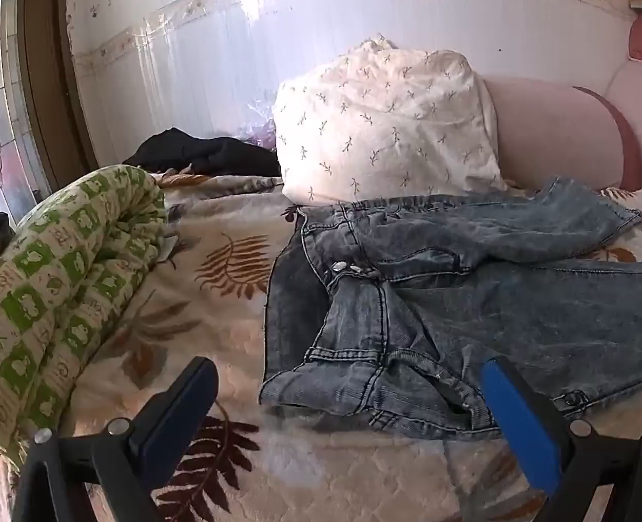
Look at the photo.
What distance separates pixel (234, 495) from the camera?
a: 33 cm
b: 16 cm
b
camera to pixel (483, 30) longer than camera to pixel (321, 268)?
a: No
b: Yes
b
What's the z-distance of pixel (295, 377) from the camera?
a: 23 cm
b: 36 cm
a
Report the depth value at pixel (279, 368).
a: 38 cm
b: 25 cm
b
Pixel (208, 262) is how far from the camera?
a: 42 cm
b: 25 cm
a
